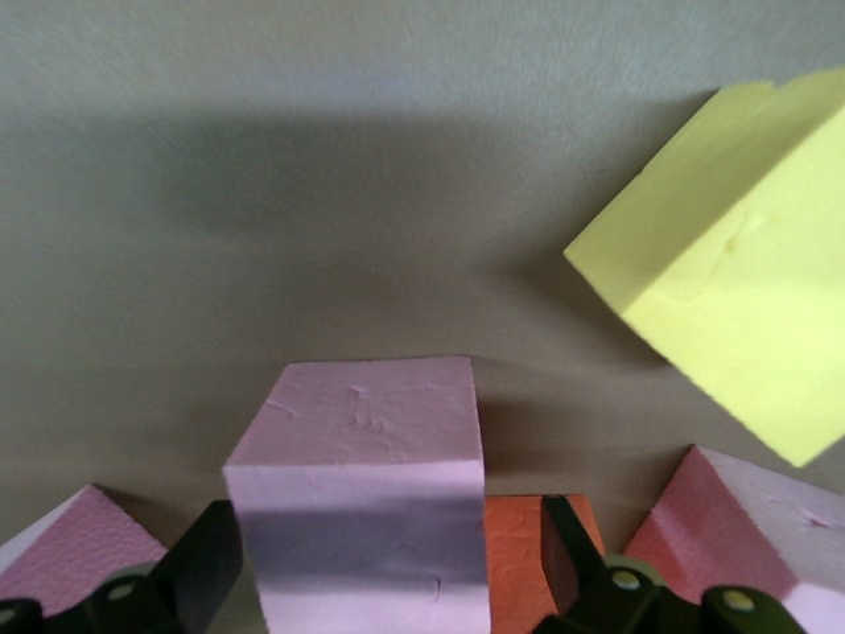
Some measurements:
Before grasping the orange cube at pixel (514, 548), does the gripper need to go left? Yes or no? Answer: No
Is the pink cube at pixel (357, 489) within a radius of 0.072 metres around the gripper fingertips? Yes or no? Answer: Yes
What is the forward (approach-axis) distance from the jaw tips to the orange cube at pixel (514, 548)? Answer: 0.5 centimetres
